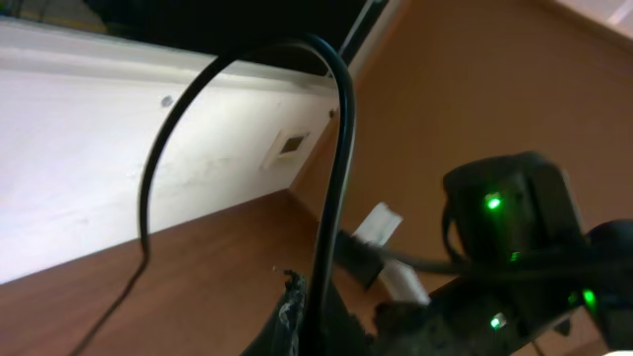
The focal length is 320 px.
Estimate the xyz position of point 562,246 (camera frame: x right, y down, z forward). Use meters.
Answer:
(0.155, 0.043, 0.201)

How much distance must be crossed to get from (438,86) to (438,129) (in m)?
0.10

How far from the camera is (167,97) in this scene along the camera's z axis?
47.2cm

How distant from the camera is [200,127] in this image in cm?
56.9

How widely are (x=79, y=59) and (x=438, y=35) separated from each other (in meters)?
0.73

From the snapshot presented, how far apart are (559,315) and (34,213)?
0.60 meters

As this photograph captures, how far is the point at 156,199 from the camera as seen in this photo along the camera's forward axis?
61.8cm

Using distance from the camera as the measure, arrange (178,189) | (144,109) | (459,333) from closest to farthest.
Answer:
(459,333) < (144,109) < (178,189)

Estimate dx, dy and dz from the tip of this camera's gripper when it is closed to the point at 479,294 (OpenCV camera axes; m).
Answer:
(0.108, 0.043, 0.116)

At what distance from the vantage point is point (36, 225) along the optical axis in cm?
45.5

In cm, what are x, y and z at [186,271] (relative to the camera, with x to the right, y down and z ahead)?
(-26.9, 19.2, 65.9)

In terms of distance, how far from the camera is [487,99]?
0.74m

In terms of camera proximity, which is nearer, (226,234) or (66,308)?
(66,308)

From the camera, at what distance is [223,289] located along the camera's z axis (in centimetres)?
67.3

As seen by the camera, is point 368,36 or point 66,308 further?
point 368,36

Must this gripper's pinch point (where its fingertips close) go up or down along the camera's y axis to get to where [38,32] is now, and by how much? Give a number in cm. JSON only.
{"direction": "up", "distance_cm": 18.9}

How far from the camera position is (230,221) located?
838 mm

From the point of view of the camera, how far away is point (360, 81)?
2.977 ft

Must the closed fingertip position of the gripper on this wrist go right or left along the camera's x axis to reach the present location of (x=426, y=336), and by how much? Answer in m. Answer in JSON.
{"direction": "right", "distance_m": 0.062}

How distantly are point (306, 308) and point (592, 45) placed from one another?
0.82 m

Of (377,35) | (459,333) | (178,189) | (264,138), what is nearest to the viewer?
(459,333)

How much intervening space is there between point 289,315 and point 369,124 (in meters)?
0.88

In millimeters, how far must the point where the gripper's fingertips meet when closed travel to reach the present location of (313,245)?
860

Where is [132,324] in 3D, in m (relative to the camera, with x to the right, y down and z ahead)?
(-0.308, 0.243, 0.528)

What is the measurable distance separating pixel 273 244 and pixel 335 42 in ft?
1.79

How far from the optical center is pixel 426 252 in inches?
34.24

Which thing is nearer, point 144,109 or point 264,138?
point 144,109
